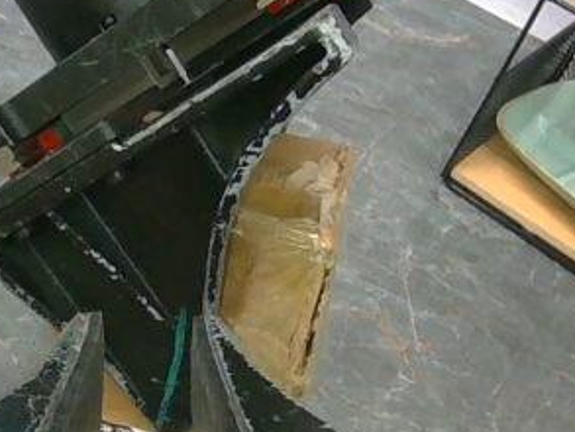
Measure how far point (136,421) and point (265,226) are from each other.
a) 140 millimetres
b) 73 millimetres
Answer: b)
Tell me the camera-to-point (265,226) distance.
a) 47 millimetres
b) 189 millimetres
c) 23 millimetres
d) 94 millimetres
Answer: b)
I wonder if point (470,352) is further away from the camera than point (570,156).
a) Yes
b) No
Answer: b)
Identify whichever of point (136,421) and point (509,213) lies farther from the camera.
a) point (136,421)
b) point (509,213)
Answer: b)
